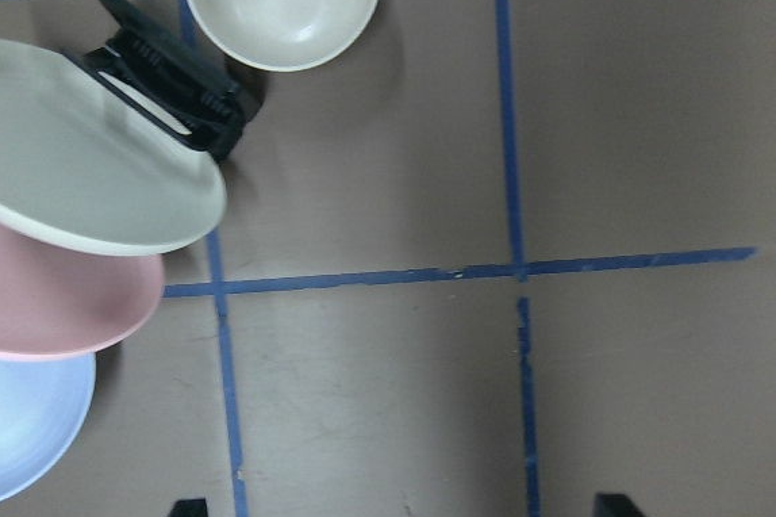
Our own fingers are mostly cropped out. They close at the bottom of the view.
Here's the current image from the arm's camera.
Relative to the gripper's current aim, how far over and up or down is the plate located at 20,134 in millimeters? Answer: 218 mm left and 125 mm up
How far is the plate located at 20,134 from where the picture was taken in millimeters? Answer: 391 mm
